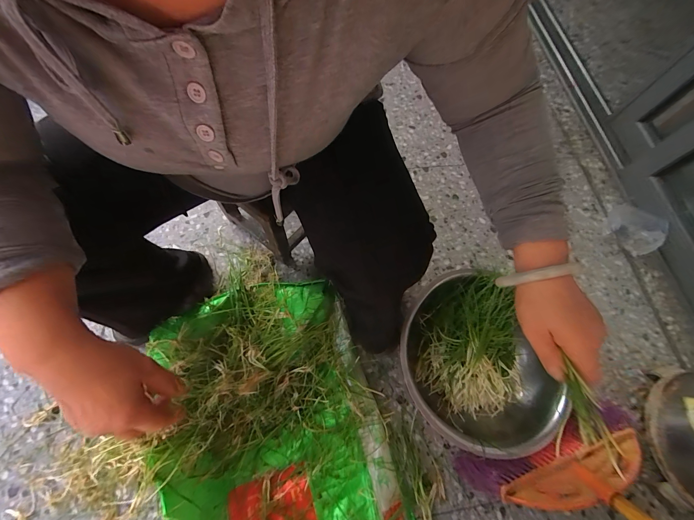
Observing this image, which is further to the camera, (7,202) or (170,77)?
(7,202)

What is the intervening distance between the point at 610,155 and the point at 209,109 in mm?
1102

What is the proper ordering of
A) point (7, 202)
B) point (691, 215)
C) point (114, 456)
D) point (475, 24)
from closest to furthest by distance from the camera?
point (475, 24) → point (7, 202) → point (114, 456) → point (691, 215)

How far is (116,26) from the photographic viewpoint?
0.16m

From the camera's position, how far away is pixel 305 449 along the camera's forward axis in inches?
22.65

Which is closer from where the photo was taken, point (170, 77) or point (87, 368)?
point (170, 77)

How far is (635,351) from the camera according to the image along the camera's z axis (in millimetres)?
686

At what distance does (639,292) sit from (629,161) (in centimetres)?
37.1

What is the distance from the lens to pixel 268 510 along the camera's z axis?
52.3 centimetres

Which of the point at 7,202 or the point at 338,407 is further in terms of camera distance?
the point at 338,407

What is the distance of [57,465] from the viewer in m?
0.54

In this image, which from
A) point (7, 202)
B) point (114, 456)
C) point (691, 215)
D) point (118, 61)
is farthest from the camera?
point (691, 215)

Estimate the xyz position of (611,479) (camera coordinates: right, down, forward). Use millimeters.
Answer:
(441, 366, 488)

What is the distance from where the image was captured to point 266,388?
1.868 ft

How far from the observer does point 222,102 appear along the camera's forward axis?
208mm

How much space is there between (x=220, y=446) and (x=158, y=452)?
109mm

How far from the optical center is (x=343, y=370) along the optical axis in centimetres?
60.2

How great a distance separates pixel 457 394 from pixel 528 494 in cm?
17.8

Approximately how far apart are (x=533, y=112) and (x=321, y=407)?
0.59m

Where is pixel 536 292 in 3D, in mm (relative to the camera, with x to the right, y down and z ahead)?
(180, 31, 280)

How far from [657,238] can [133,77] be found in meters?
1.06

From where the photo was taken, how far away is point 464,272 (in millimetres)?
634

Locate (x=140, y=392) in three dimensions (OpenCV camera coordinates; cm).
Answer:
(-18.6, 11.9, 26.4)
